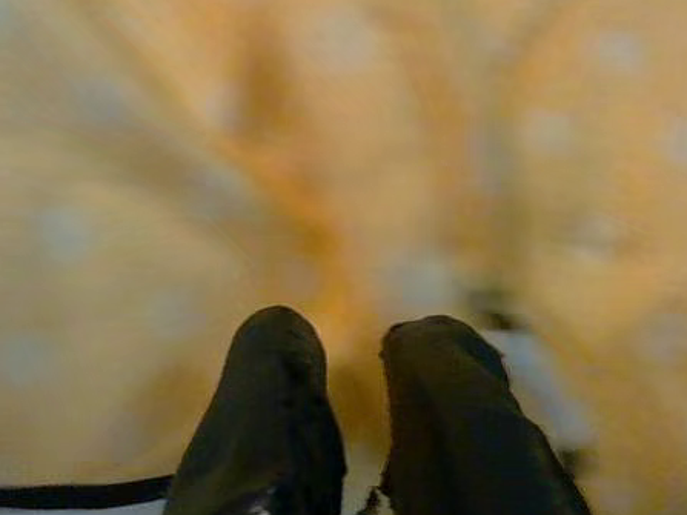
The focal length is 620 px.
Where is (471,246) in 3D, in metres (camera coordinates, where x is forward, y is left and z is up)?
(0.125, -0.025, 0.002)

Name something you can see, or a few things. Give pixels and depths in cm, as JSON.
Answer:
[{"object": "yellow fabric", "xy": [320, 197], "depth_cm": 11.7}]

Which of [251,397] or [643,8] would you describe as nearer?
[251,397]

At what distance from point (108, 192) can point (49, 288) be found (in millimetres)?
21

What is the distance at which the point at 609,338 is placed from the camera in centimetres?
13.1

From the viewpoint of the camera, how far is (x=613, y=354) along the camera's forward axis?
0.132 meters

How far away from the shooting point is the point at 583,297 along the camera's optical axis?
13.0cm

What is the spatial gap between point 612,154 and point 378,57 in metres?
0.054

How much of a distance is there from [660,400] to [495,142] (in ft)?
0.210

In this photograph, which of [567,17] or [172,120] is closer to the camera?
[172,120]

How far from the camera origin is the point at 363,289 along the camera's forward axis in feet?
0.387

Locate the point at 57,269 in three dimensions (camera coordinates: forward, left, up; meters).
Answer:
(0.110, 0.052, -0.002)

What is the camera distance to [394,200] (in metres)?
0.120

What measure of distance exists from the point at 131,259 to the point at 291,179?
0.032m

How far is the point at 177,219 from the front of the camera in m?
0.111

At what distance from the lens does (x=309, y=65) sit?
0.376 feet

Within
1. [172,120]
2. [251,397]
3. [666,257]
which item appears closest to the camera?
[251,397]

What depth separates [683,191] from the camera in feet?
0.439
